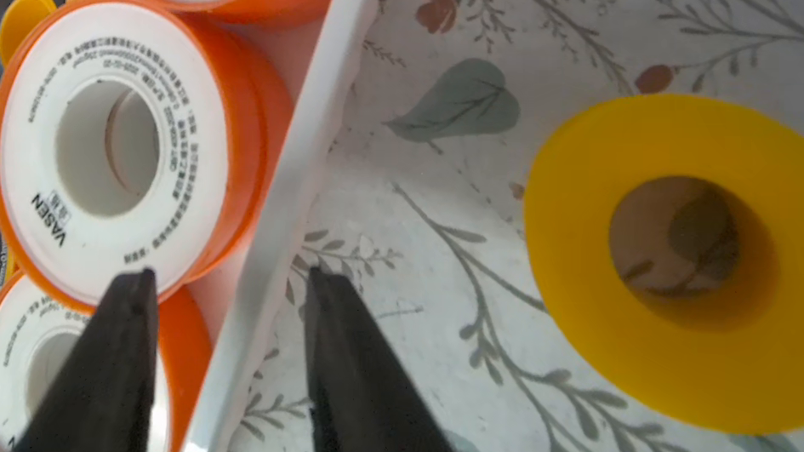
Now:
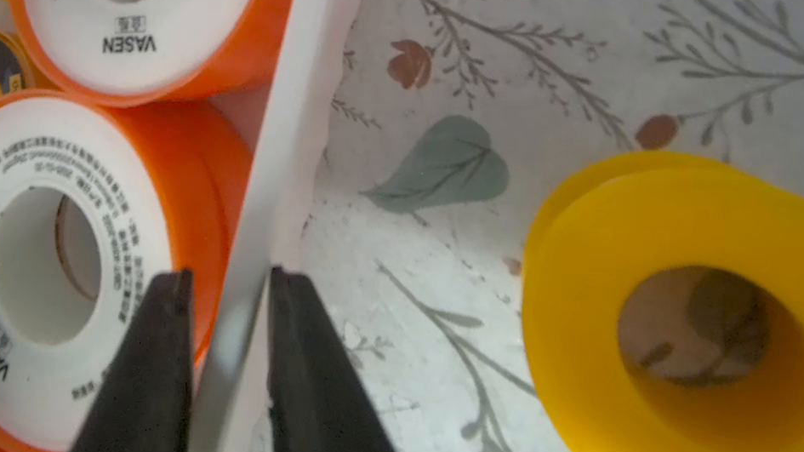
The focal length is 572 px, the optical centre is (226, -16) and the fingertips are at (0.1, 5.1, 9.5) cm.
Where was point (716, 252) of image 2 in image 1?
[700, 164]
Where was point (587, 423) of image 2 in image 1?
[576, 307]
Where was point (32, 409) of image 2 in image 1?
[85, 270]
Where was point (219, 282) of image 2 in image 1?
[259, 184]
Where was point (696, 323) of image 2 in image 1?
[675, 244]
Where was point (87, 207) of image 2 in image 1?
[150, 99]
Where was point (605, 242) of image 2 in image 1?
[604, 154]
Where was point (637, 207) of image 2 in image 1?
[634, 125]
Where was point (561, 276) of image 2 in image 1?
[564, 182]
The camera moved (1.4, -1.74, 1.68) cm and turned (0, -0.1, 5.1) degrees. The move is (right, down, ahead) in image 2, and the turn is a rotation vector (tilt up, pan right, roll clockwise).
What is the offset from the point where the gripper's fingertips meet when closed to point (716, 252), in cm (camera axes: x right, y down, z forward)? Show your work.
Match in image 1: (700, 164)
Lens distortion: small
Corrected for the turn = (700, 164) rotated by (0, 0.1, -5.1) degrees = (716, 121)
Parallax in y = 121 − 252 = -131 px
Pixels from centre = 121 − (-16) = 137 px
Depth = (focal length × move down − pixels from centre × move ahead) / parallax = (572 × (-1.74) − 137 × 1.68) / (-131) = (-995.28 − 230.16) / (-131) = -1225.44 / (-131) = 9.4 cm
Right of the camera ≈ 8.1 cm
Down from the camera ≈ 4.1 cm
From the fingertips = (right, down, depth) − fingertips = (8.1, 4.1, 9.4) − (0.1, 5.1, 9.5) = (8.0, -1.0, -0.1) cm
Between the fingers? no
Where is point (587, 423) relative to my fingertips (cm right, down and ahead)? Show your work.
Match in image 1: (576, 307)
Lens distortion: small
Corrected for the turn = (576, 307) rotated by (0, 0.1, -5.1) degrees = (605, 275)
Parallax in y = 275 − 423 = -148 px
Pixels from centre = 275 − (-16) = 291 px
Depth = (focal length × move down − pixels from centre × move ahead) / parallax = (572 × (-1.74) − 291 × 1.68) / (-148) = (-995.28 − 488.88) / (-148) = -1484.16 / (-148) = 10.0 cm
Right of the camera ≈ 6.3 cm
Down from the camera ≈ 7.2 cm
From the fingertips = (right, down, depth) − fingertips = (6.3, 7.2, 10.0) − (0.1, 5.1, 9.5) = (6.2, 2.1, 0.5) cm
Between the fingers? no
